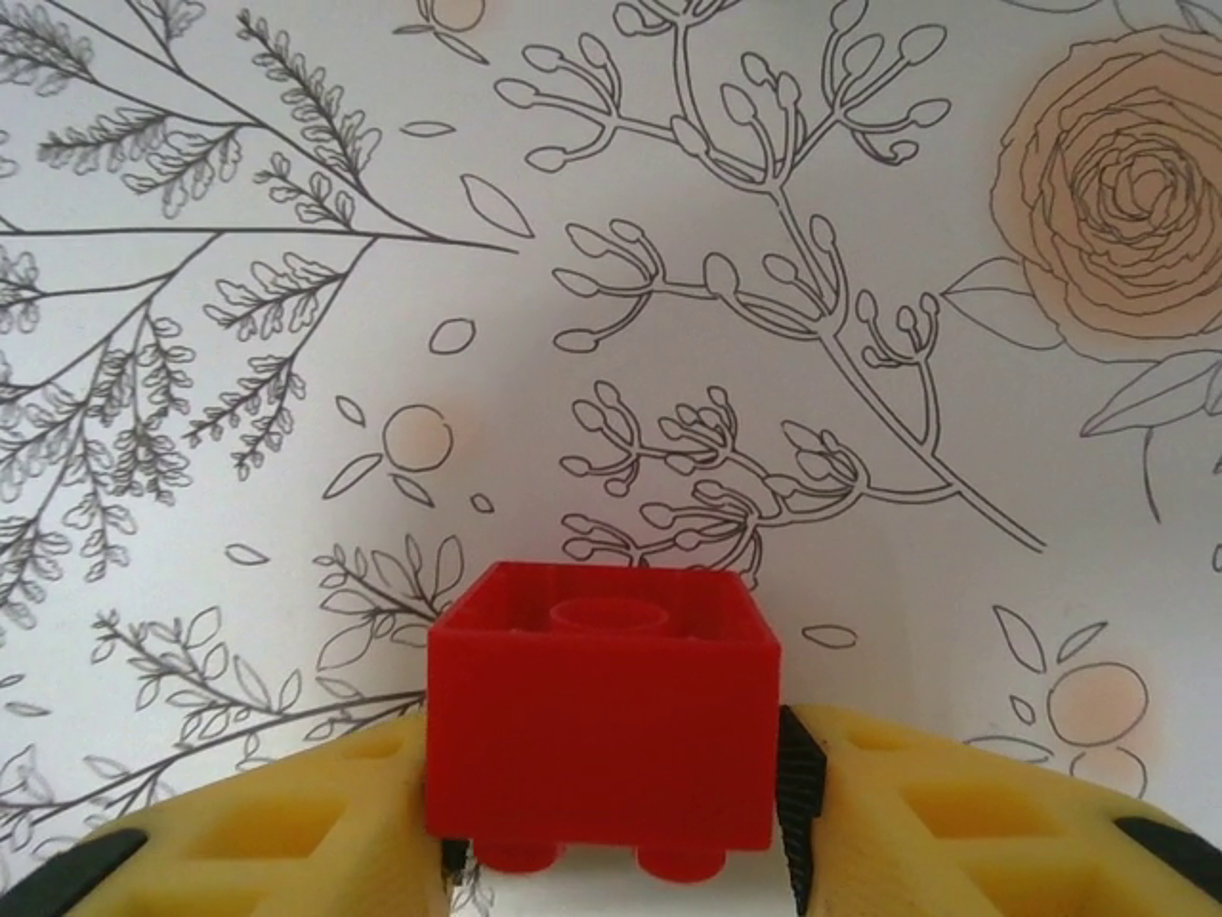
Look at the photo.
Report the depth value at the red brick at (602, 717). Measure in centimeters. Approximately 6.7 cm.
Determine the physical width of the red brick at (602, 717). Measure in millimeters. Approximately 32 mm.
